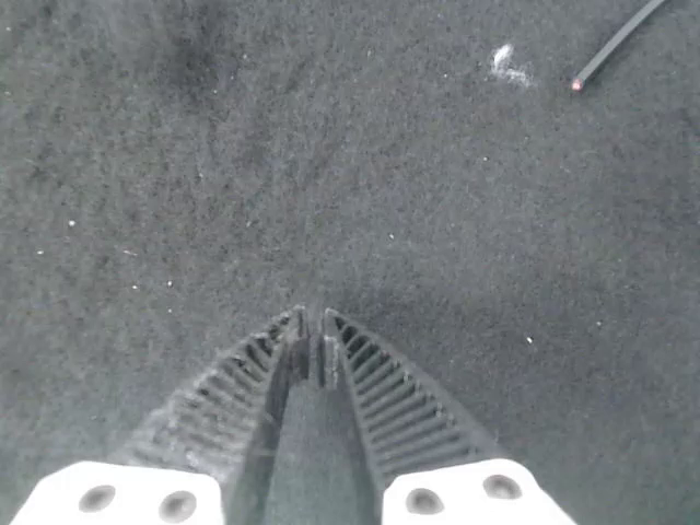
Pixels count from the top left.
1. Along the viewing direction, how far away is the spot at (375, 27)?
0.136 m
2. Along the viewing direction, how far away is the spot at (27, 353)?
0.132 m
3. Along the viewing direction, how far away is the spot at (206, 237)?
0.132 m
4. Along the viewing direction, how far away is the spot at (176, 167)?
0.134 m
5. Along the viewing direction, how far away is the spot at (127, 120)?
0.135 m
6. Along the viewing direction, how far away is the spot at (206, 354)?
0.130 m
